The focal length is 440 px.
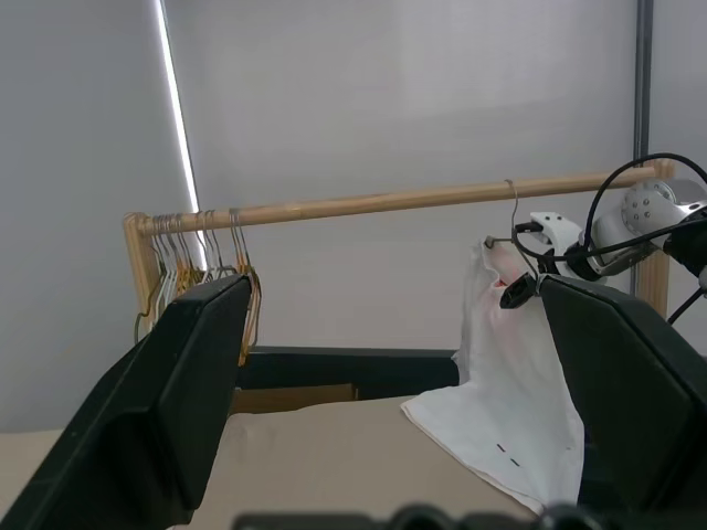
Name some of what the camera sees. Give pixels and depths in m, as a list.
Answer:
- wooden rail (387, 201): 0.726 m

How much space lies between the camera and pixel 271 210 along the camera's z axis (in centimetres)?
71.3

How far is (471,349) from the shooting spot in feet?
2.166

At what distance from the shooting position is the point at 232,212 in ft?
2.341

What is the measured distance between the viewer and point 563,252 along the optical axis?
45.1 cm

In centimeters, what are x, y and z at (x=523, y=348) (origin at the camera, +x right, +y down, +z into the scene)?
(22.0, 11.1, 57.4)

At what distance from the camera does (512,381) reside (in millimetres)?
602

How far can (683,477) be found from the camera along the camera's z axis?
0.212ft

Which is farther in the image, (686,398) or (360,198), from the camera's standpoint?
(360,198)

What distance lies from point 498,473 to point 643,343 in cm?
53.7

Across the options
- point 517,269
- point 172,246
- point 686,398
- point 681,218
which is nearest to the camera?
point 686,398

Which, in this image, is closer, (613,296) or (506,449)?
(613,296)

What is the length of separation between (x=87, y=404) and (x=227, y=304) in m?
0.031

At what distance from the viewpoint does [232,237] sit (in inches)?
28.79

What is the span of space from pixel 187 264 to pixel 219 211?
113 millimetres

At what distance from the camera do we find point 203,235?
73.1cm

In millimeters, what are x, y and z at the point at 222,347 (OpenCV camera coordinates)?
(-25, 16, 83)

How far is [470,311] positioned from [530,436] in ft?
0.618
